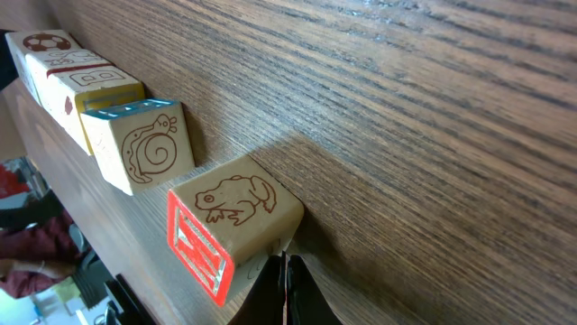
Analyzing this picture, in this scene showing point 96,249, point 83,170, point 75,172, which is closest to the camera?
point 83,170

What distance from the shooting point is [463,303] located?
7.1 cm

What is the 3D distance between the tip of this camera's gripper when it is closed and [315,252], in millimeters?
12

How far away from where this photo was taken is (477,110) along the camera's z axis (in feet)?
0.18

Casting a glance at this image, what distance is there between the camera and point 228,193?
9.2 cm

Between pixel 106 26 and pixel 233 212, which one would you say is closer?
pixel 233 212

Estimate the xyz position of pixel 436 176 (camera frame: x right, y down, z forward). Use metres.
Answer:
(0.033, 0.003, 0.064)

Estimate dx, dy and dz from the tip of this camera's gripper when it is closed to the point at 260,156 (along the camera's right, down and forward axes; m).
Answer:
(-0.009, -0.036, 0.006)

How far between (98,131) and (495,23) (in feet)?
0.41

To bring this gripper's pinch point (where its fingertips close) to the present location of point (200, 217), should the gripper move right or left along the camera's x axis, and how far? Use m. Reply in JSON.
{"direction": "left", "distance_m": 0.024}

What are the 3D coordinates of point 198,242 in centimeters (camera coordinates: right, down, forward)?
(-2.6, 2.4, 8.7)

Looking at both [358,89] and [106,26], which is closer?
[358,89]

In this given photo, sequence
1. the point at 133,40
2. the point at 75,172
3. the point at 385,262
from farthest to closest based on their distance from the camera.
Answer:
the point at 75,172
the point at 133,40
the point at 385,262

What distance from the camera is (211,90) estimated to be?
10.5cm

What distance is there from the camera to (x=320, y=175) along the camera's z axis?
0.09 m

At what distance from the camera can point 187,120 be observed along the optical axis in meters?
0.12

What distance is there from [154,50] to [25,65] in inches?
3.50

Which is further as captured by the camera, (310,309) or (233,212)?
(233,212)

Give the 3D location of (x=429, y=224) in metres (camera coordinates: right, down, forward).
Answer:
(0.034, 0.015, 0.069)

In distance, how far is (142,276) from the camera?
0.965ft

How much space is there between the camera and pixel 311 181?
8.9cm

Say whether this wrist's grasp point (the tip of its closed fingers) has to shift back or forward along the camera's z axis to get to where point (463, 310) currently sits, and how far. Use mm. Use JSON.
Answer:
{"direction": "back", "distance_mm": 23}

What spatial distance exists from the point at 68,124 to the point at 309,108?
121mm

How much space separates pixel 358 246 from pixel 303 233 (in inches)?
0.83

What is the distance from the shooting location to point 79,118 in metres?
0.12

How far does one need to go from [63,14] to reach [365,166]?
0.651ft

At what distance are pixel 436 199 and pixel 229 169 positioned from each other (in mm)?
63
